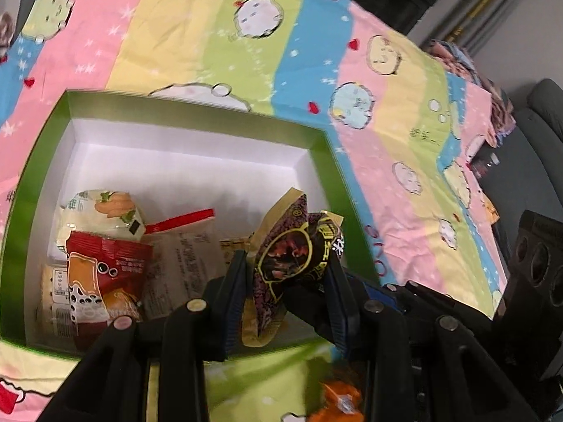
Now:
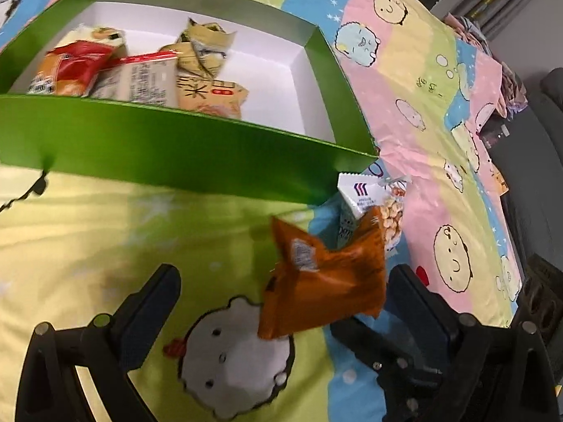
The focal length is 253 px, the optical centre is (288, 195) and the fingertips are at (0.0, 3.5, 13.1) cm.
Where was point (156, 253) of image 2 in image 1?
[219, 407]
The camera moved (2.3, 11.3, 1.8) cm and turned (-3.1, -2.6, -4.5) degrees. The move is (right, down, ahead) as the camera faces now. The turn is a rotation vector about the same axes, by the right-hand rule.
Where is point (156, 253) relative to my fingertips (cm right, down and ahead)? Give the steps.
Same point in image 1: (219, 407)
Lens distortion: too large to triangulate
Estimated depth ≈ 13.2 cm
Right of the camera ≈ -7.8 cm
Down from the camera ≈ 3.4 cm
From the fingertips = (right, down, depth) - fingertips = (-7.8, 3.4, 13.2) - (0.0, 3.5, 13.1) = (-7.8, -0.1, 0.1) cm
Would the fingertips close on that exact spot? no
